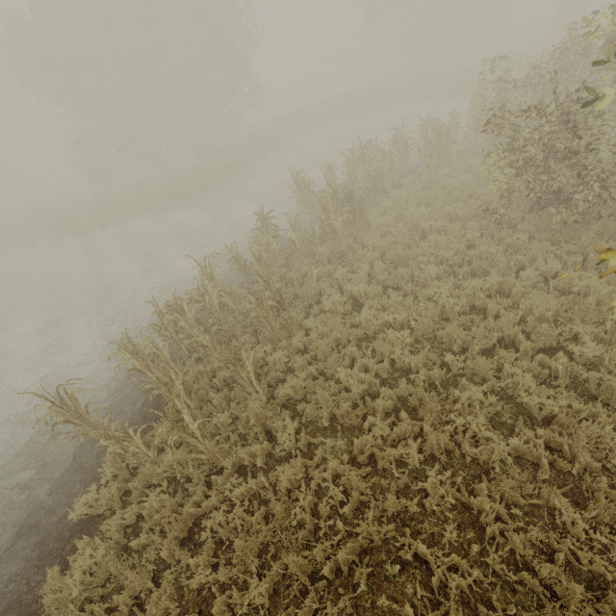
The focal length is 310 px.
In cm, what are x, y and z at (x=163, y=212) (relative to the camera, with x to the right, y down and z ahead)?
(-995, -658, 2116)

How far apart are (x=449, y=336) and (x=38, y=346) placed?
14159 mm

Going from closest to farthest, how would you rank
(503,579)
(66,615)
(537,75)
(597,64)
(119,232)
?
(597,64) → (503,579) → (66,615) → (537,75) → (119,232)

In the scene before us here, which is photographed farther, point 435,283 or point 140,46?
point 140,46

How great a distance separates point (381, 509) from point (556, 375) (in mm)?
3768

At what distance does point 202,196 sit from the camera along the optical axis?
70.0 ft

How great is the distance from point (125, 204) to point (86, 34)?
1145cm

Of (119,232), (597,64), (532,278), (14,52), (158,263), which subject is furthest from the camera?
(14,52)

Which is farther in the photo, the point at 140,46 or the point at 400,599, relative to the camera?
the point at 140,46

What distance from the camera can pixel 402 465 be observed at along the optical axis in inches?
194

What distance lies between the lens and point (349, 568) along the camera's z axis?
4.14 metres

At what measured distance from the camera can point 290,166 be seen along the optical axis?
69.9 feet

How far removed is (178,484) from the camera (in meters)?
5.72

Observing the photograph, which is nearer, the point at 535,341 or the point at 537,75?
the point at 535,341

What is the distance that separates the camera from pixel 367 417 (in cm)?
570

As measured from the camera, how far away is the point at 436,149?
1315 cm

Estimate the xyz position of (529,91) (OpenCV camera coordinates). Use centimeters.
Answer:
(758, -738, 1052)

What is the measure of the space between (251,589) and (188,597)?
4.74 feet

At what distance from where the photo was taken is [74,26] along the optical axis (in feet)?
68.9

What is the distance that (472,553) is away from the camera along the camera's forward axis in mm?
3824

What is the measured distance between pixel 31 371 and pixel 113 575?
342 inches
